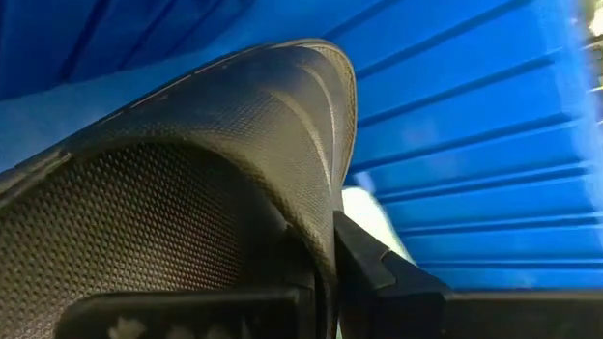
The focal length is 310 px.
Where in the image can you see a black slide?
(192,199)

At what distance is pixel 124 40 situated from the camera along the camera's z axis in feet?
0.482

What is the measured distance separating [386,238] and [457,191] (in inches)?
2.33

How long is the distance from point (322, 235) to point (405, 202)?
0.180 m

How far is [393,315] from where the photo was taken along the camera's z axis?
1.91 inches

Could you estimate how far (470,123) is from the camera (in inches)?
7.50

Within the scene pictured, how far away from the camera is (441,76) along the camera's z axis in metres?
0.186

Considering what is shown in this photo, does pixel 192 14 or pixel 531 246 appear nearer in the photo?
pixel 192 14

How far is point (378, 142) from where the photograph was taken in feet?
0.743

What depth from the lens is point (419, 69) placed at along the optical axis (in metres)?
0.190

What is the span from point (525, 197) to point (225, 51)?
0.720ft

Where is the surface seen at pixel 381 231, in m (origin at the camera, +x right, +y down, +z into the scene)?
(0.059, 0.045, 0.232)

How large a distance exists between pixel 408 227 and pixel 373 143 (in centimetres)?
7.5

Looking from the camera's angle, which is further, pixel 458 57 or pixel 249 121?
pixel 458 57

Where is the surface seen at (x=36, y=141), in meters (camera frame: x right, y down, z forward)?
(-0.123, -0.013, 0.143)

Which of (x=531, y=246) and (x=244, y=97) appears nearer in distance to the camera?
(x=244, y=97)

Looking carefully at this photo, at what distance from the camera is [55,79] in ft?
0.479

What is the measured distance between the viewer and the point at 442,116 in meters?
0.196
